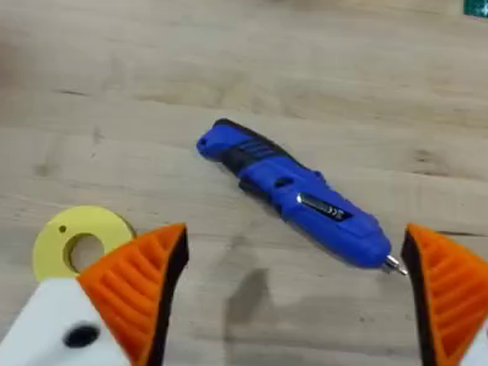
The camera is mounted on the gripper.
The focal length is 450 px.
Operator: For this image, determine the depth of the blue pen-shaped screwdriver at (295, 208).
Robot: 40.5 cm
Operator: Does the blue pen-shaped screwdriver at (295, 208) fit in 2.3 cm of space side to side?
Robot: no
Operator: How far does the blue pen-shaped screwdriver at (295, 208) extend at its longest?
Robot: 22.5 cm
